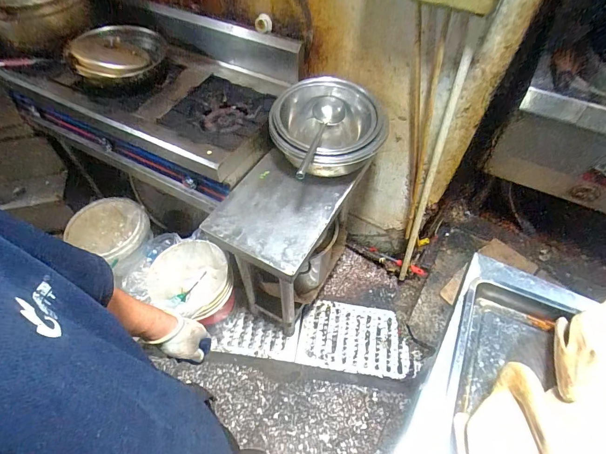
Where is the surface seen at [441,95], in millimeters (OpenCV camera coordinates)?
(423, -402, 1068)

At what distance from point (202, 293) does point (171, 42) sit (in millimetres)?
1045

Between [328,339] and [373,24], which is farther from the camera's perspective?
[328,339]

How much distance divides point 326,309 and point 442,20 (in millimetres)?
1142

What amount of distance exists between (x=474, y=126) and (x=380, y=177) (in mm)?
409

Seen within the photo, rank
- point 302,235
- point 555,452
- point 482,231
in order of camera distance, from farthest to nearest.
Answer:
point 482,231, point 302,235, point 555,452

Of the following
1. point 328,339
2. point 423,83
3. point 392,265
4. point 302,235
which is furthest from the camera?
point 392,265

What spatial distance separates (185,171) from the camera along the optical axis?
3.624ft

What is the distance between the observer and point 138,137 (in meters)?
1.099

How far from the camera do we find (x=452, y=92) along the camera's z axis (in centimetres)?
104.5

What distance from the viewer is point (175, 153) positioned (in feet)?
3.476

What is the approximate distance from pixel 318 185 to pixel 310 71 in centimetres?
45.6

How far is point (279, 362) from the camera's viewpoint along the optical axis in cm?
141.5

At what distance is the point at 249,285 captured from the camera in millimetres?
1313

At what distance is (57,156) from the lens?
1665 mm

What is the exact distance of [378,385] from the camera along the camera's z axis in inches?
53.59

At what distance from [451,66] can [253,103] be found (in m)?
0.616

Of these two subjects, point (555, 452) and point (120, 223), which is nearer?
point (555, 452)

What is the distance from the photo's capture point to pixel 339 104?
1.182 metres

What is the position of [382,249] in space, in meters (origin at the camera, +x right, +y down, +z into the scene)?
(0.375, 0.107, 1.654)

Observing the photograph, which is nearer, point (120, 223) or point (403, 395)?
point (403, 395)

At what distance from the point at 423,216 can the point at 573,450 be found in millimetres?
921

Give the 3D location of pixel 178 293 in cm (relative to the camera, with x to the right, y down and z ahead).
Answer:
(-48.8, 26.1, 137.9)
